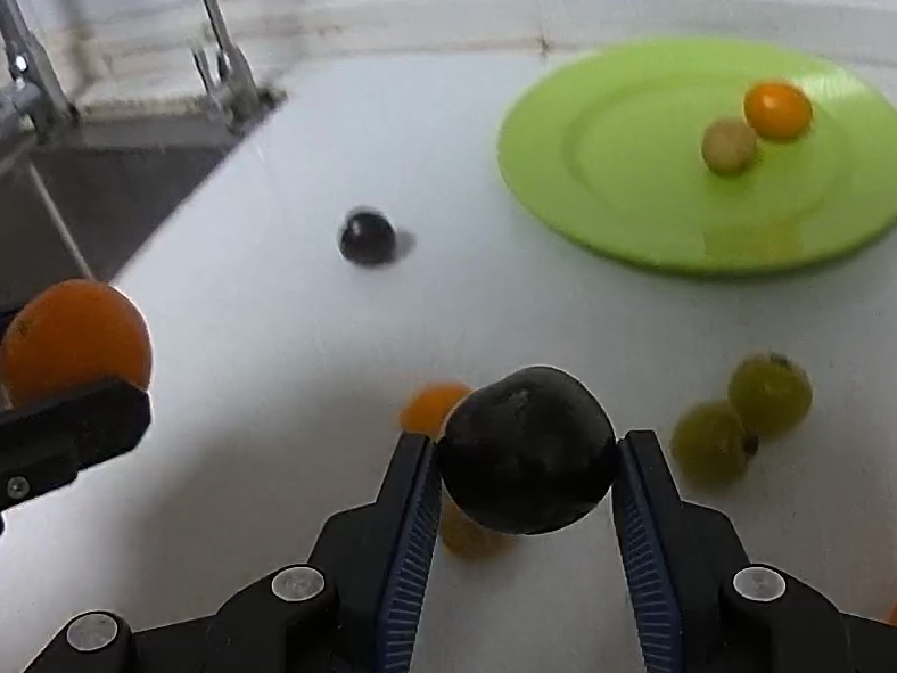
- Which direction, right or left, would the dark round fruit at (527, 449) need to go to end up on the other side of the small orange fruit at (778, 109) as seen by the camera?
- Right.
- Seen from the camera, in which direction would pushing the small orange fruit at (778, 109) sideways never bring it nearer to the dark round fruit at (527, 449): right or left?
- Right.
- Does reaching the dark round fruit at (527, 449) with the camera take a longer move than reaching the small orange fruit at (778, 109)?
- No.
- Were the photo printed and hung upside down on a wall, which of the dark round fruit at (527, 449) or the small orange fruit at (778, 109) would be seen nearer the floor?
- The small orange fruit.
